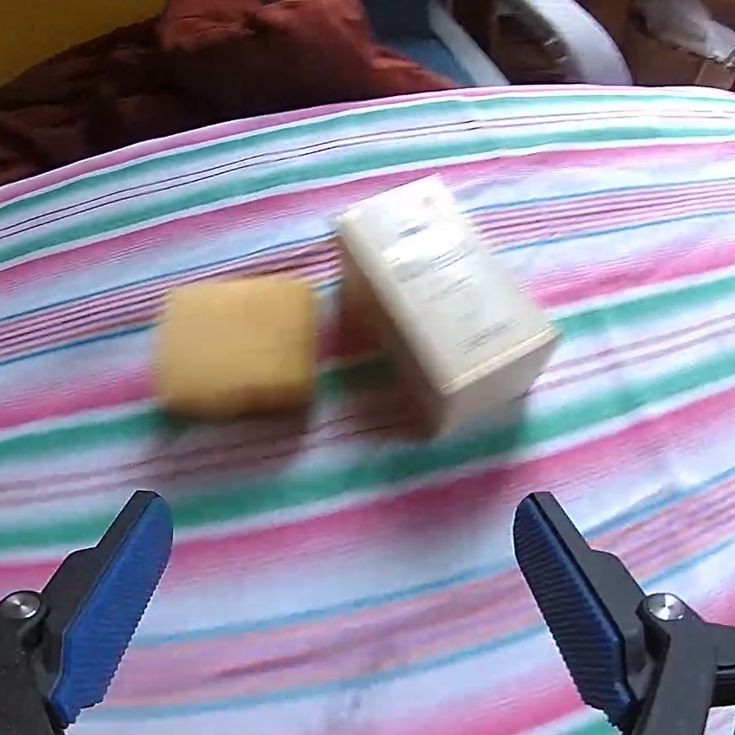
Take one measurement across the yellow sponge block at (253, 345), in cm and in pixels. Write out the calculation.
True span ≈ 6.9 cm
Edges: (154, 354), (321, 340)
Apparent span = sqrt((321 - 154)^2 + (354 - 340)^2) = 168 px
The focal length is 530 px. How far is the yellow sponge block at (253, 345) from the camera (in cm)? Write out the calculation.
Depth = focal length * true span / apparent span = 530 * 6.9 / 168 = 21.8 cm
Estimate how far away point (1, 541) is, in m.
0.20
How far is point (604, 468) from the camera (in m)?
0.21
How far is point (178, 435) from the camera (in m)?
0.23
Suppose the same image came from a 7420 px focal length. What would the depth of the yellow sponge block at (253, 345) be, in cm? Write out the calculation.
Depth = focal length * true span / apparent span = 7420 * 6.9 / 168 = 304.8 cm
